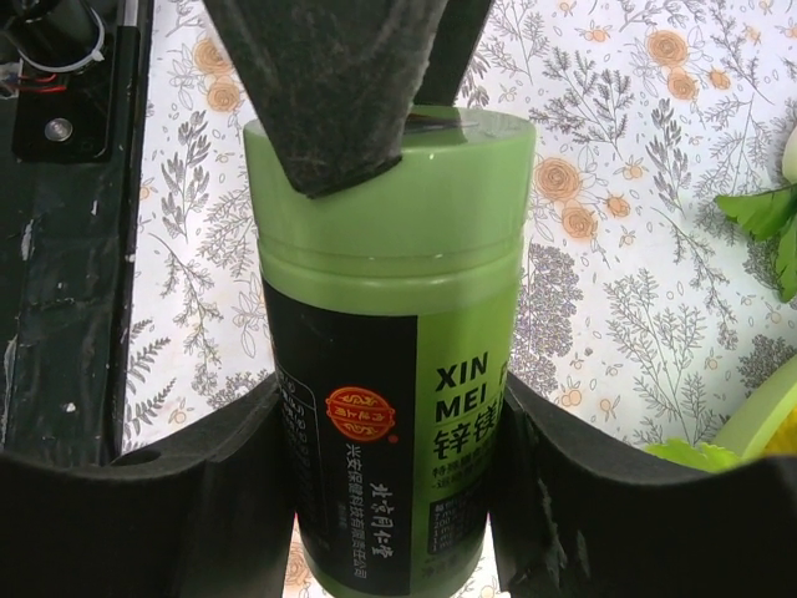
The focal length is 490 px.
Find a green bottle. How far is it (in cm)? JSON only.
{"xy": [391, 274], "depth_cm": 7.1}
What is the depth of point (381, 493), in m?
0.09
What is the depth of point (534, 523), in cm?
8.7
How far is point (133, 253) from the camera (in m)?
0.37
